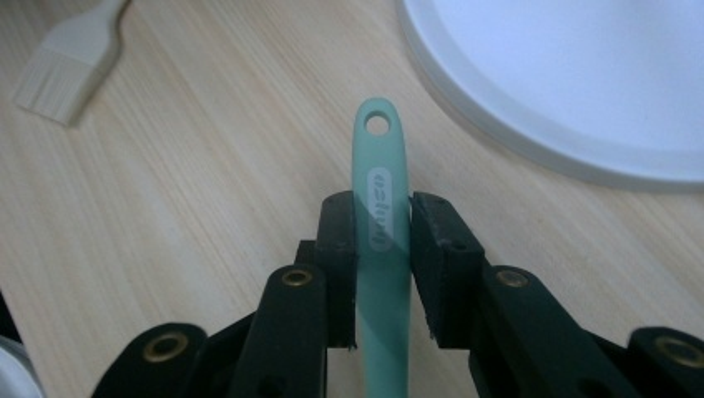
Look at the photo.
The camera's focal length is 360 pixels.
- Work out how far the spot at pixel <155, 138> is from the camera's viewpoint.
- Around 15.7 cm
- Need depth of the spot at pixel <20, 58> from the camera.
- Around 17.1 cm
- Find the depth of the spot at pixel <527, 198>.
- Around 14.1 cm
